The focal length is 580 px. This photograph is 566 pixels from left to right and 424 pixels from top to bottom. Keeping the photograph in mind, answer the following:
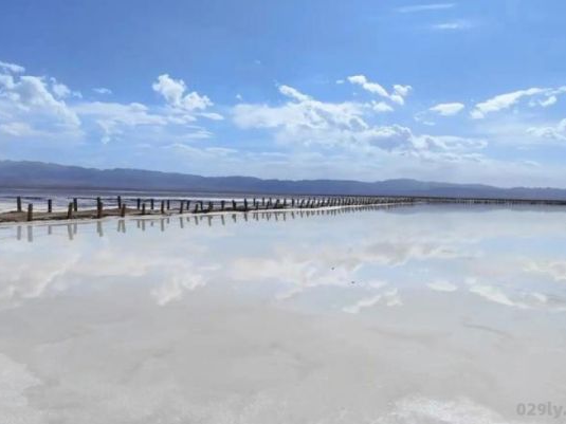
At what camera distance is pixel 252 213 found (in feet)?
159

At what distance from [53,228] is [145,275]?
14.7m

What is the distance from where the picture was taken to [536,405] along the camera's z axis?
16.4 ft

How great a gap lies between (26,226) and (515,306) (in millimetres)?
21977

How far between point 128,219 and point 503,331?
94.5 feet

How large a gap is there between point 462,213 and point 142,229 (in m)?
40.7

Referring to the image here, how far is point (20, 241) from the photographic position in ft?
60.9

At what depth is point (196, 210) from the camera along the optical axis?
142ft

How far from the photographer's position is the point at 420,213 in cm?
5678

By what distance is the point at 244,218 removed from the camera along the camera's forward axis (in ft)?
130

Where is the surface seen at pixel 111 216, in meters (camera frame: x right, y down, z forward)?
(-10.34, 0.26, 35.25)

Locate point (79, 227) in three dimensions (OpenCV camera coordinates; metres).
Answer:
(-8.98, 0.70, 25.86)

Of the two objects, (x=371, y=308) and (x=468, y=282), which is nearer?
(x=371, y=308)

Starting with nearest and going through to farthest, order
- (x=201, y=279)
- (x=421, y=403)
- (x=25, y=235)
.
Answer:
(x=421, y=403), (x=201, y=279), (x=25, y=235)

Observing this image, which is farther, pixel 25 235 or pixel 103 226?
pixel 103 226

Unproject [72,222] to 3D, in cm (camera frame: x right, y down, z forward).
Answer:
(-1045, 53, 2902)

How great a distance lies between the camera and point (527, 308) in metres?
9.22

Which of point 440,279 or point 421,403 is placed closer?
point 421,403

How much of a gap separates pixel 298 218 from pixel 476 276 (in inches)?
1136

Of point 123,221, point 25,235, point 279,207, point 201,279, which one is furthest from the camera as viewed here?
point 279,207

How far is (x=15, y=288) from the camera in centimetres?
1014

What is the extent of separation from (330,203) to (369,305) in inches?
2725

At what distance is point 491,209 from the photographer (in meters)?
73.1
